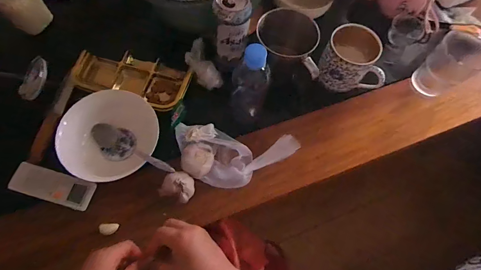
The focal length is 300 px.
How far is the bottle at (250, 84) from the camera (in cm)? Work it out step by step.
Edge pixels: (254, 42), (247, 125)
Physical size across the view ~ 14.4 cm
Size in the image = sqrt((254 - 247)**2 + (125 - 42)**2) = 83 px
Depth = focal length * physical size / size in the image = 300 * 14.4 / 83 = 52.0 cm
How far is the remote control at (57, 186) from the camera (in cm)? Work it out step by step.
Edge pixels: (13, 174), (91, 198)
Physical size across the view ~ 13.5 cm
Size in the image = sqrt((91 - 13)**2 + (198 - 174)**2) = 82 px
Depth = focal length * physical size / size in the image = 300 * 13.5 / 82 = 49.4 cm
